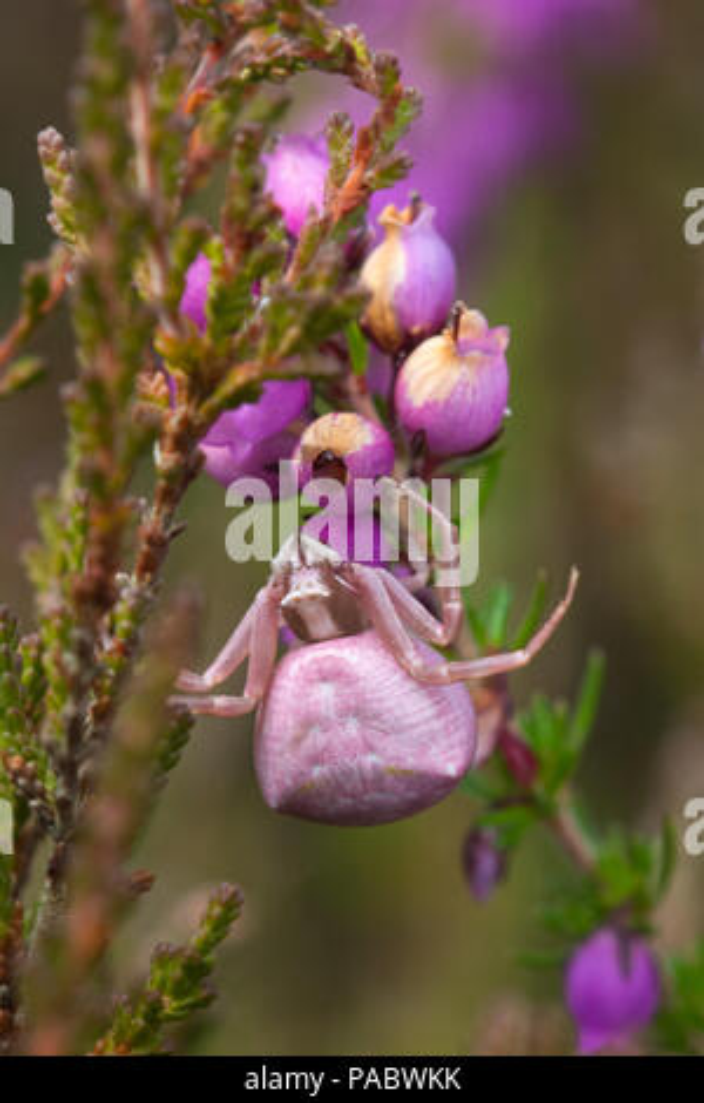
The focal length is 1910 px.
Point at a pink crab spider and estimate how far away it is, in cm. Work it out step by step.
Pixel: (355, 686)
Edges: (181, 677), (524, 662)
Size in the image = √((524 − 181)² + (677 − 662)²) = 343 px
Physical size ≈ 1.2 cm
Depth = focal length × physical size / size in the image = 1910 × 1.2 / 343 = 6.7 cm
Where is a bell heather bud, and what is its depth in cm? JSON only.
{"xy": [407, 280], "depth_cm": 6.9}
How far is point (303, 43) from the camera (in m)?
0.066
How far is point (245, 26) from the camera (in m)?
0.065
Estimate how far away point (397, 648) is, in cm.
6.7
